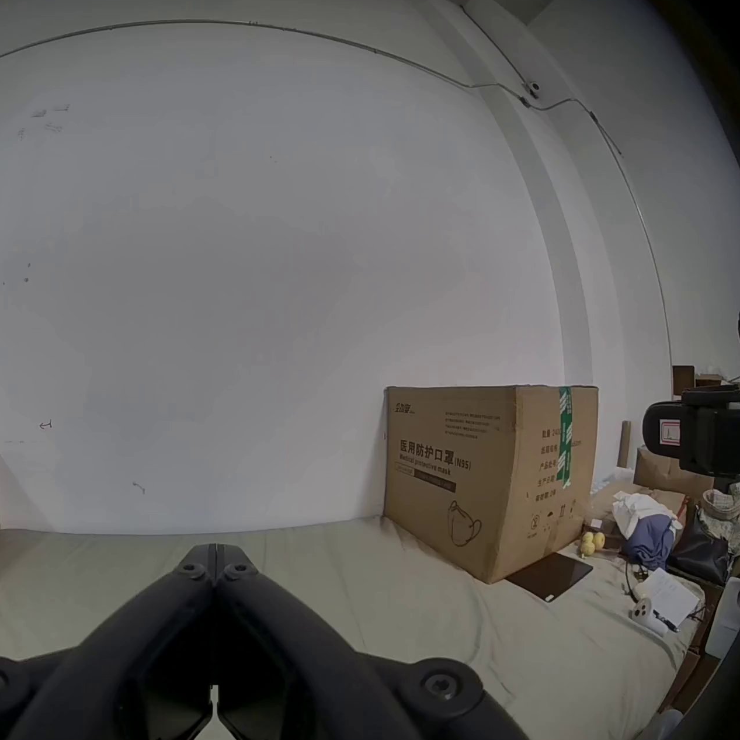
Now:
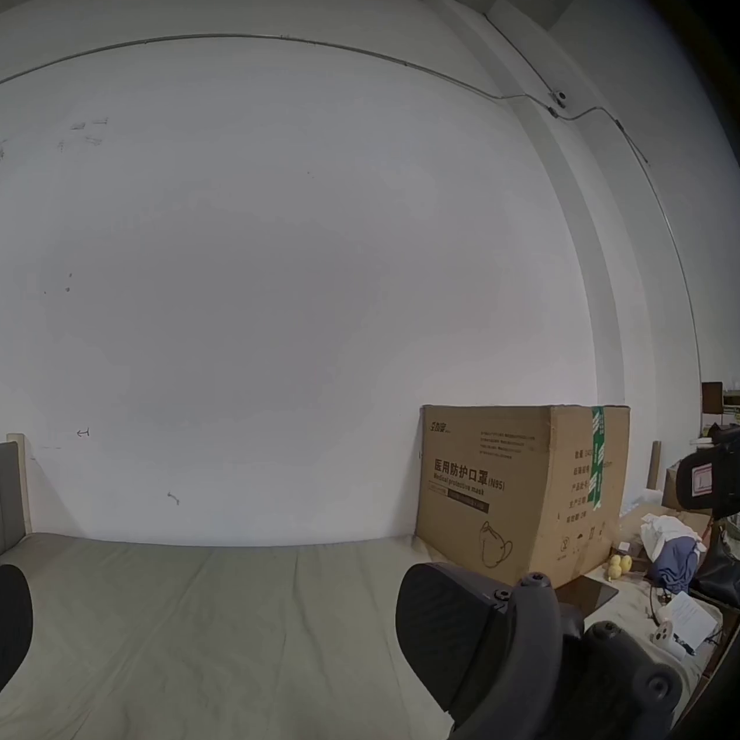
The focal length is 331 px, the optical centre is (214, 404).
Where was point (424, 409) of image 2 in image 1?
[388, 390]
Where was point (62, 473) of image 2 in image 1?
[27, 468]
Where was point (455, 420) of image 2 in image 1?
[420, 401]
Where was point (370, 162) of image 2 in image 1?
[334, 146]
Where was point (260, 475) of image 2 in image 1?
[225, 461]
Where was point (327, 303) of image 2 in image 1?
[288, 287]
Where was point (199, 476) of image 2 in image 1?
[164, 465]
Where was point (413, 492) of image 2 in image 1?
[380, 473]
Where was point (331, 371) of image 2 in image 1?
[293, 355]
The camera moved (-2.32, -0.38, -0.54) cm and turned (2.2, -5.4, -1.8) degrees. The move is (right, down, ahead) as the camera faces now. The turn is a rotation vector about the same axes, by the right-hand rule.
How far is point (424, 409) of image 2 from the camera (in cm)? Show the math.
Same point in image 1: (388, 390)
Lens distortion: too large to triangulate
Depth ~ 108.7 cm
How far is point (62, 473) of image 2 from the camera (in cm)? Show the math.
Same point in image 1: (27, 468)
Lens distortion: too large to triangulate
Depth ~ 114.2 cm
